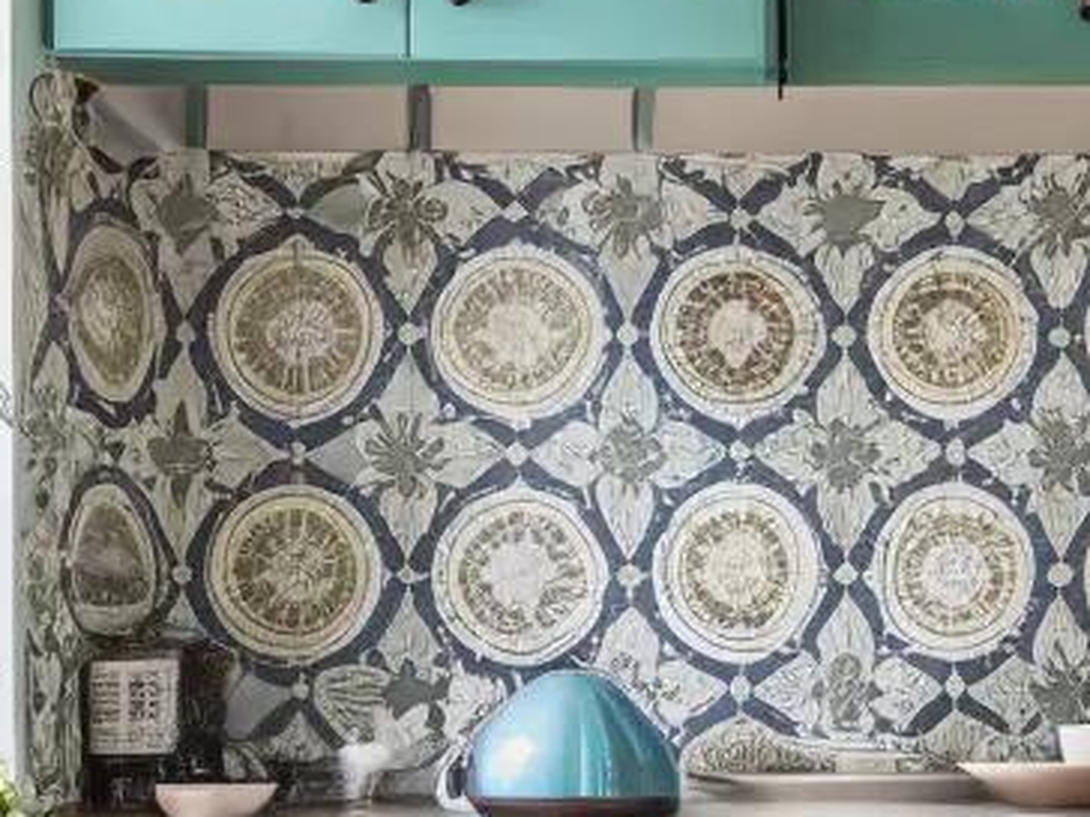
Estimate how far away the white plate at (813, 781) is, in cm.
321.5
